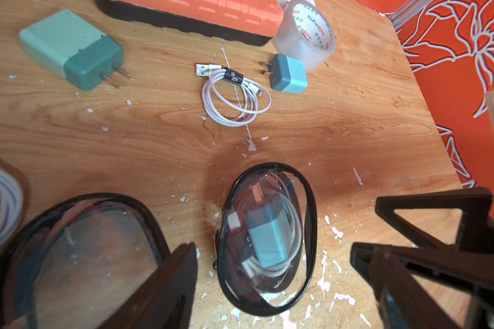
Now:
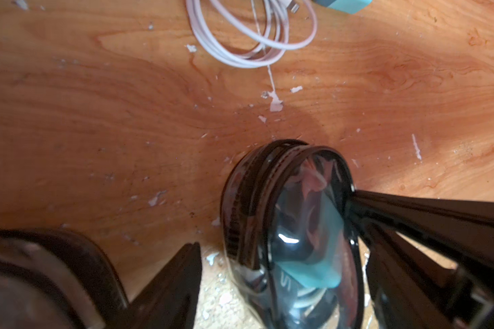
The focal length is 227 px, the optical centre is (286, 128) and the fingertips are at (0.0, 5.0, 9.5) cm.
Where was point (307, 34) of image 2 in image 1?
[266, 105]
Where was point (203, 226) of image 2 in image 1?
[210, 216]
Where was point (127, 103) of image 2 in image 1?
[171, 146]
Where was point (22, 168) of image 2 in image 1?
[123, 177]
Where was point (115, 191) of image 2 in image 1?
[163, 192]
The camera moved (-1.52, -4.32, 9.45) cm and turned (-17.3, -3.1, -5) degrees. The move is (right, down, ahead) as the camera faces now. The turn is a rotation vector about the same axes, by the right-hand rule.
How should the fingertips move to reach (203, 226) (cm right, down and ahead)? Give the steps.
Same point in image 1: (210, 216)
Lens distortion: small
With the camera's turn undone = (210, 216) rotated by (17.3, 3.1, 5) degrees = (224, 137)
Parallax in y = 137 - 226 = -89 px
Pixels from centre = 137 - 128 = 9 px
Depth = (focal length × move down - pixels from centre × move ahead) / parallax = (227 × (-4.32) - 9 × 9.45) / (-89) = (-980.64 - 85.05) / (-89) = -1065.69 / (-89) = 12.0 cm
Right of the camera ≈ -4.4 cm
Down from the camera ≈ 4.9 cm
Offset = (right, down, depth) - fingertips = (-4.4, 4.9, 12.0) - (0.0, 5.0, 9.5) = (-4.4, -0.1, 2.5) cm
Between the fingers? no
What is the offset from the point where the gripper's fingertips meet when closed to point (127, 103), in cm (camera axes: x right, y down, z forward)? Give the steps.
Same point in image 1: (171, 146)
Lens distortion: small
With the camera's turn undone = (171, 146) rotated by (17.3, 3.1, 5) degrees = (185, 67)
Parallax in x = 185 - 127 = 58 px
Pixels from centre = 185 - 286 = -101 px
Depth = (focal length × move right - pixels from centre × move ahead) / parallax = (227 × (-1.52) - (-101) × 9.45) / 58 = (-345.04 - (-954.45)) / 58 = 609.41 / 58 = 10.5 cm
Right of the camera = (x - centre x) × depth / focal length = (127 - 286) × 10.5 / 227 = -7.4 cm
Down from the camera = (y - centre y) × depth / focal length = (103 - 128) × 10.5 / 227 = -1.2 cm
Offset = (right, down, depth) - fingertips = (-7.4, -1.2, 10.5) - (0.0, 5.0, 9.5) = (-7.4, -6.2, 1.0) cm
Between the fingers? no
